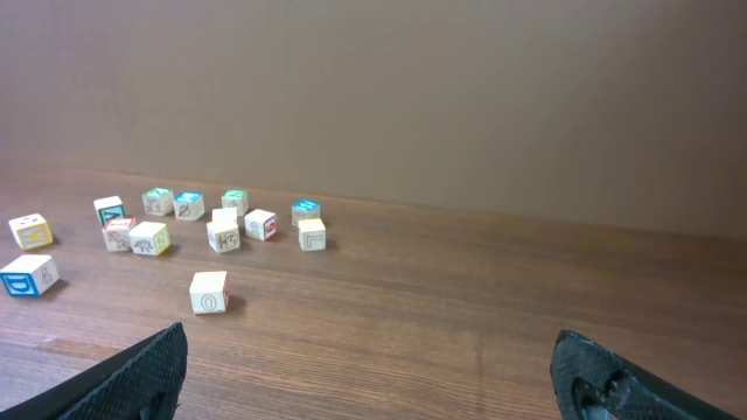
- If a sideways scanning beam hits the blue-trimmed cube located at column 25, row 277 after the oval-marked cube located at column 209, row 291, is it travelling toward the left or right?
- left
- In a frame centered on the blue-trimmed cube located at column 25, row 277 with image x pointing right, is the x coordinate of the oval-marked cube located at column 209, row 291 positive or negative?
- positive
